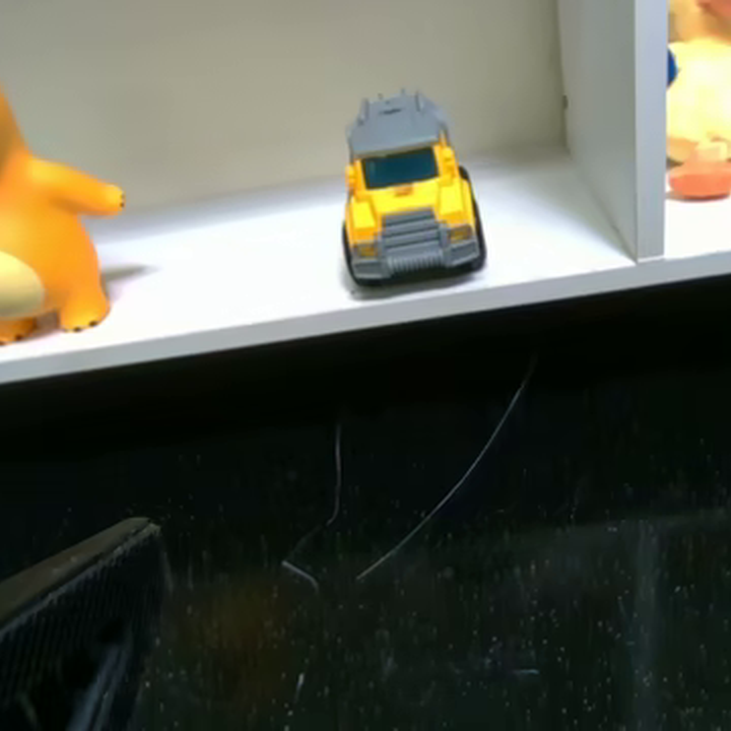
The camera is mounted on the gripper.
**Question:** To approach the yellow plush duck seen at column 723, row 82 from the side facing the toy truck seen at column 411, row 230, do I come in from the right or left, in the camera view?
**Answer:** left

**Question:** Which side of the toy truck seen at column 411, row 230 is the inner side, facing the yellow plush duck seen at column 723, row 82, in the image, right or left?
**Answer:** right

